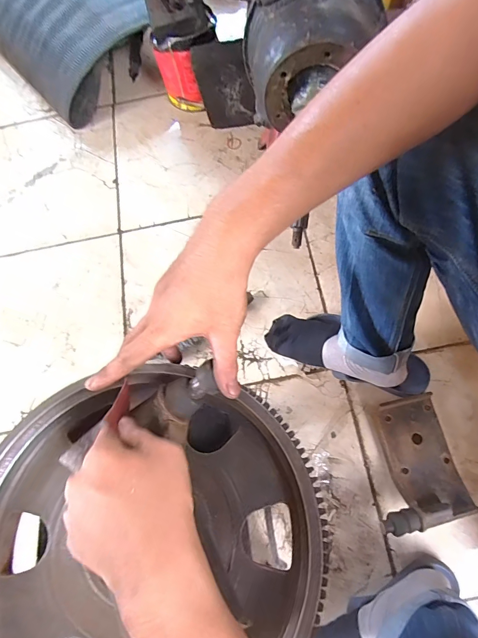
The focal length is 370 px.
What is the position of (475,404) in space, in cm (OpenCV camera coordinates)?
(42.4, 15.5, 60.2)

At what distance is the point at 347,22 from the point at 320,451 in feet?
1.976

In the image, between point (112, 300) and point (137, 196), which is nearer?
point (112, 300)

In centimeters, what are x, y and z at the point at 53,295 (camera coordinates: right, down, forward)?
(-38.4, -4.2, 82.4)

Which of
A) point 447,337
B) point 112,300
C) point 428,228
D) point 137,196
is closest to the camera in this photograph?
point 428,228

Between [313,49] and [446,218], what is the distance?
11.45 inches

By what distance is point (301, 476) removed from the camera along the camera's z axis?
29.7 centimetres

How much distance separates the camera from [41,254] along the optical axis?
86.9 cm

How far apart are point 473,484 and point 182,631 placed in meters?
0.593

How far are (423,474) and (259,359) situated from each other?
0.349 metres

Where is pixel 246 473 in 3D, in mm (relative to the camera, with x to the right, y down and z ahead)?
(8, 145, 327)

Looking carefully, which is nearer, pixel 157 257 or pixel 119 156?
pixel 157 257

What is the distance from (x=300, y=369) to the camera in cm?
68.2

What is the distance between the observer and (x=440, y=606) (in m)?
0.377

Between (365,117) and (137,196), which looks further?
(137,196)

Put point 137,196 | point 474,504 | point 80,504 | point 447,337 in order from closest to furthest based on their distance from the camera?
point 80,504
point 474,504
point 447,337
point 137,196

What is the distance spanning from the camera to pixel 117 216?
2.917 ft

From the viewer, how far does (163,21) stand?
33.24 inches

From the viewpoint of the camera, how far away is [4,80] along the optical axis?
110.2 cm

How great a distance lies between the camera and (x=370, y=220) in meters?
0.370

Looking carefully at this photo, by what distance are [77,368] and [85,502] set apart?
56.2 cm

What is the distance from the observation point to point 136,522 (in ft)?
0.661

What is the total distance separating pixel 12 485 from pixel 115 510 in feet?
0.647
